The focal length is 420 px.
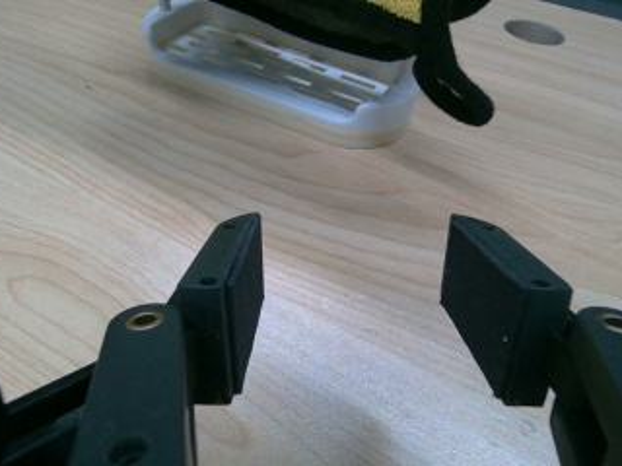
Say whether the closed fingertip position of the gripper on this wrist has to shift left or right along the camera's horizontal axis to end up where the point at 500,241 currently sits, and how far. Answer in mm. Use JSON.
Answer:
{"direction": "right", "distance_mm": 29}

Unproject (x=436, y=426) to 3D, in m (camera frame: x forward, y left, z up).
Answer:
(0.129, -0.039, -0.060)

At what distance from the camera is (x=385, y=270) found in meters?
0.168

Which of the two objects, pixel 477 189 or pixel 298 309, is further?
pixel 477 189

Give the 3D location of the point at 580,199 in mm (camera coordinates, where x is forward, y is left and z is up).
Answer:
(204, -133, 17)

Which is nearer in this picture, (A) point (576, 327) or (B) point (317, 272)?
(A) point (576, 327)

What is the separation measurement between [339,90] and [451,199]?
0.089 m

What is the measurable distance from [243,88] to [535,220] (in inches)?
6.29

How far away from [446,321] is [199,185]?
0.121m

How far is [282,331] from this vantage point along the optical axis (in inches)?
5.80

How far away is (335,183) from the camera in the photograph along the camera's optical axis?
0.658 ft

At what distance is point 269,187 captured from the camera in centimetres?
19.6

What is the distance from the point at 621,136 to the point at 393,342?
0.681 ft

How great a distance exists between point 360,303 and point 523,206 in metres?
0.100

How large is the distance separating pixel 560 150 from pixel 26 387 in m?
0.265

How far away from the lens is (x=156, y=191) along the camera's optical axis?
0.622 ft

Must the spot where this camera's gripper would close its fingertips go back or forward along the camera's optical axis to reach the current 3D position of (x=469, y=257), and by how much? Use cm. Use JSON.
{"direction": "back", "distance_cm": 2.1}

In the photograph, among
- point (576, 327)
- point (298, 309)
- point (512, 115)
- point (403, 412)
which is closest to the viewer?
point (576, 327)

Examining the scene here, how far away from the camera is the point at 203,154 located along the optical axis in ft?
0.685

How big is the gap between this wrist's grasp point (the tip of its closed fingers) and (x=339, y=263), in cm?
5.7

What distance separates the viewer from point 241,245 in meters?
0.089

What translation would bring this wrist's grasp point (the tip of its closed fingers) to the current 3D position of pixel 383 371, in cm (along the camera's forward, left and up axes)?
(2.7, -1.3, -4.0)

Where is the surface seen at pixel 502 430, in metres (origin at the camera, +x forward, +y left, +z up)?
(0.129, -0.059, -0.061)

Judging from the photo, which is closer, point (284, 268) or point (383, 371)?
point (383, 371)

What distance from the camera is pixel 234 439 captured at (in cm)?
12.3

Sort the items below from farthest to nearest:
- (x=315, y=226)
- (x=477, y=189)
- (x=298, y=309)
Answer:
(x=477, y=189)
(x=315, y=226)
(x=298, y=309)

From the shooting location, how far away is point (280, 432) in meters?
0.125
